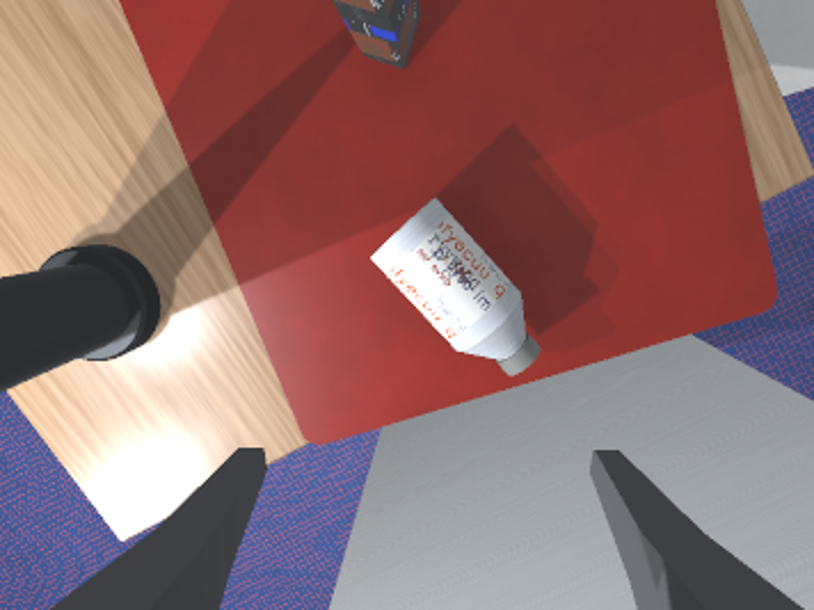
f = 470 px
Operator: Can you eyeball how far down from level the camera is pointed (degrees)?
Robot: 77
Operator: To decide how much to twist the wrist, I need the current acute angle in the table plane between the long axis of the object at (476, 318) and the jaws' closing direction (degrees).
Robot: 48
